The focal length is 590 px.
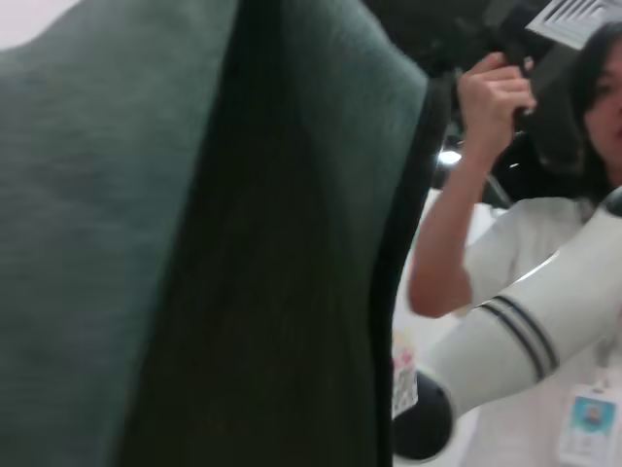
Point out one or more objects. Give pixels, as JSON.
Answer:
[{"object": "grey-teal cloth", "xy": [145, 243]}, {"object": "person", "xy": [510, 245]}]

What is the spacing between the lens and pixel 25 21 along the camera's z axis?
2.514ft

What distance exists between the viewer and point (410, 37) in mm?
3408

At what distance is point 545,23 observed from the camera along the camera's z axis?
111.54 inches

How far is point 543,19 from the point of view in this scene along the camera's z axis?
2823mm
